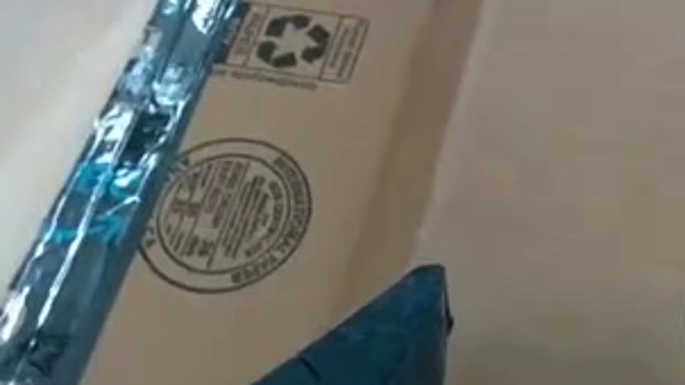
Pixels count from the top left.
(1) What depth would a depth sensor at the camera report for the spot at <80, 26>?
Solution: About 0.280 meters.
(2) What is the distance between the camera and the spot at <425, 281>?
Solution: About 0.098 meters.
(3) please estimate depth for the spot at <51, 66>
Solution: About 0.272 meters.
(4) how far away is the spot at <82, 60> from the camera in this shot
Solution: About 0.275 meters.
